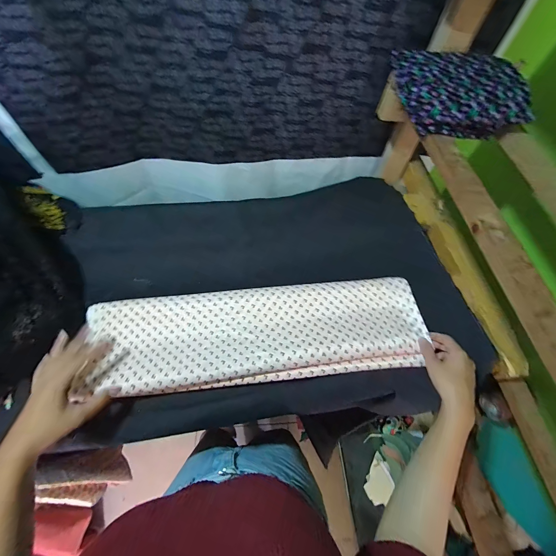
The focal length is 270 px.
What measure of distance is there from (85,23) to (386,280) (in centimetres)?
73.8

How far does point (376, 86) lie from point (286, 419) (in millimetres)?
1207

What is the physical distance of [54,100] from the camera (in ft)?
1.847

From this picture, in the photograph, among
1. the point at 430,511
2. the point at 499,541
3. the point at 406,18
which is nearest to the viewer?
the point at 430,511

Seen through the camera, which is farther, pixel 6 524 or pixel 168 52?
pixel 168 52

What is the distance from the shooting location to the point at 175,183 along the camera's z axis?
2.678 feet

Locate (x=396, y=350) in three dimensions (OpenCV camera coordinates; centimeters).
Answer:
(20.2, 12.5, 46.0)

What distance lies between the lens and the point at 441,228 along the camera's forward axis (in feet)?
2.072

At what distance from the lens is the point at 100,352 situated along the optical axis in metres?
0.433

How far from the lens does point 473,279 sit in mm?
555

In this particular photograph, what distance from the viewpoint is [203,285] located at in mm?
607

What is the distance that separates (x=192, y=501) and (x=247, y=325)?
0.816ft

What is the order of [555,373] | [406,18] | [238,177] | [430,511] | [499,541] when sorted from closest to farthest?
[555,373]
[430,511]
[499,541]
[406,18]
[238,177]

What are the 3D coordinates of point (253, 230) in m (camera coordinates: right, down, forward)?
(-0.057, -0.109, 0.619)

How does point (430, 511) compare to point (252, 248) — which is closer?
point (430, 511)

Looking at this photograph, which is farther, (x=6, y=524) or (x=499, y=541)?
(x=499, y=541)

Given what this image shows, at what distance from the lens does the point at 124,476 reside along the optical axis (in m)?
0.785

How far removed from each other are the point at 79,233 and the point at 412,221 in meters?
0.726

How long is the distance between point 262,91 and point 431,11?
34.7cm

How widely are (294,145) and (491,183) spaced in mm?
575

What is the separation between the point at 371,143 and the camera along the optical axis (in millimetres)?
728

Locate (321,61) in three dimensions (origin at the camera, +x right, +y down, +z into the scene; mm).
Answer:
(92, -458, 569)

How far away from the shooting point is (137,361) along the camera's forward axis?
1.403ft
